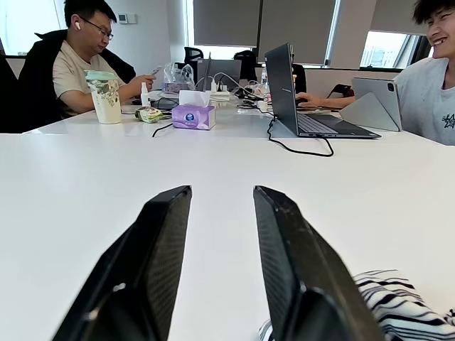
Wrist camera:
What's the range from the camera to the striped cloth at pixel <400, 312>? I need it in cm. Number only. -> 12.2
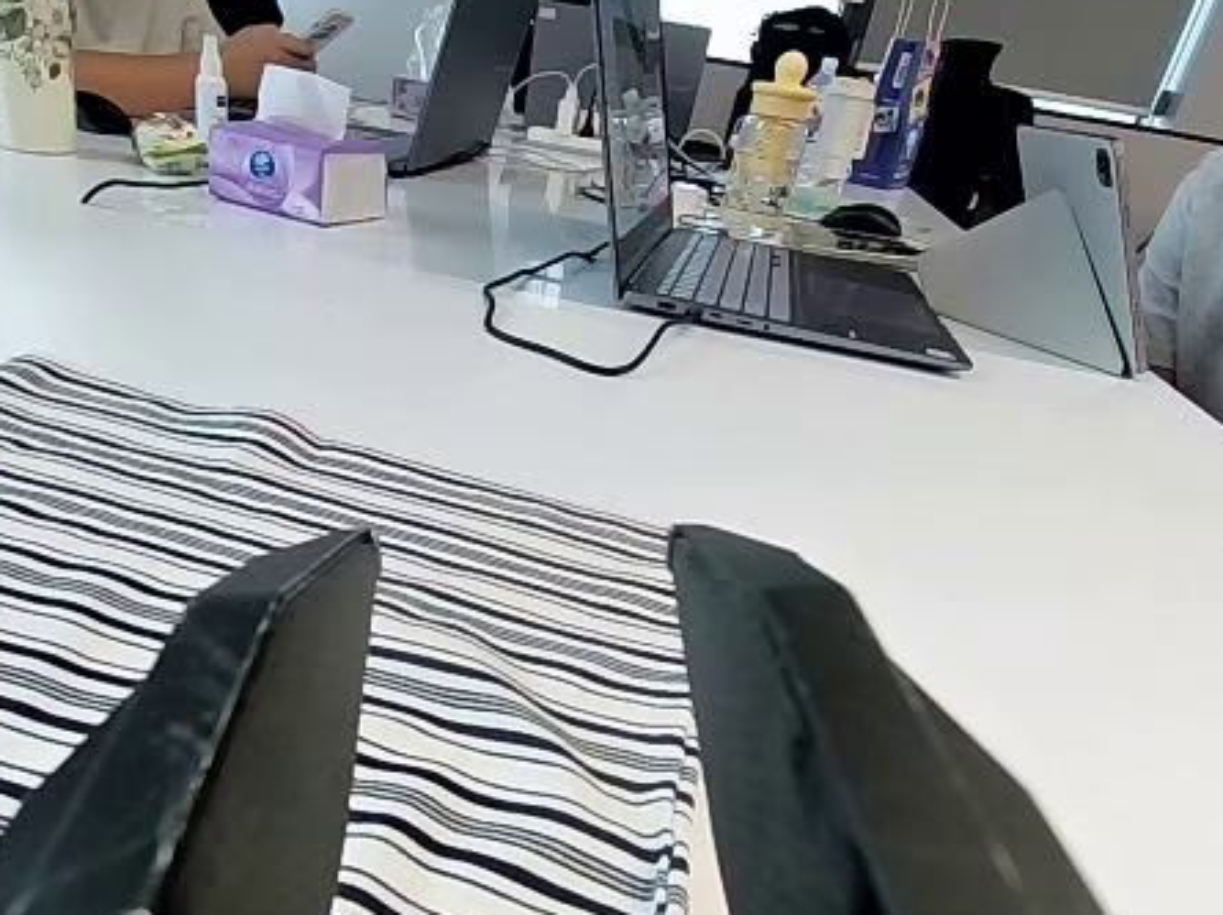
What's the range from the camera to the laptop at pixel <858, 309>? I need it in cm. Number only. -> 69.7
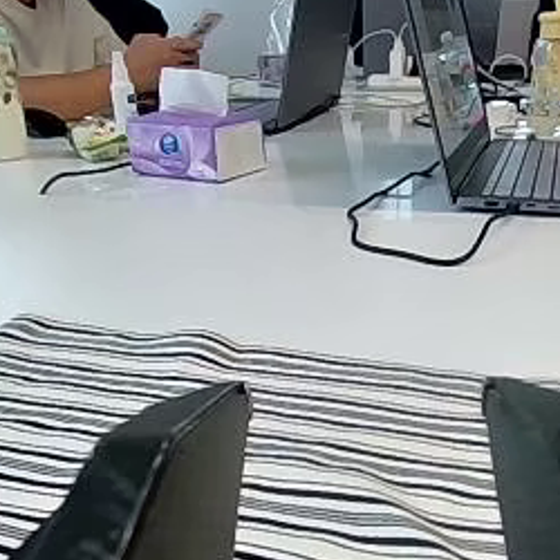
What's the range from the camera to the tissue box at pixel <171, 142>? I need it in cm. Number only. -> 75.8
